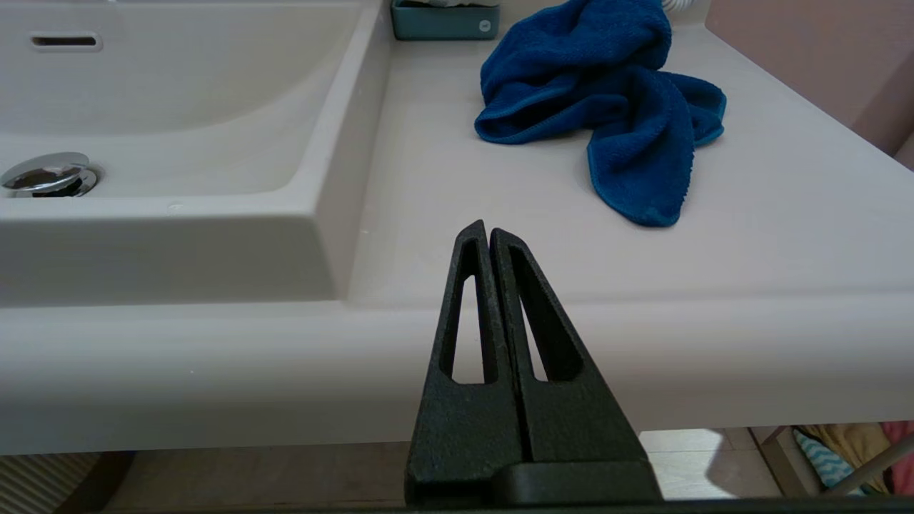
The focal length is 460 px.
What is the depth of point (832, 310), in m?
0.222
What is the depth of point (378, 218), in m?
0.285
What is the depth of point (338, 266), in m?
0.229
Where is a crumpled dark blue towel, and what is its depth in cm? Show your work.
Pixel: (607, 93)
Opposite edges: (506, 34), (707, 144)
Size in the image = √((707 - 506)² + (144 - 34)²) = 229 px
Physical size ≈ 17.6 cm
Distance from the camera = focal length × physical size / size in the image = 460 × 17.6 / 229 = 35.4 cm
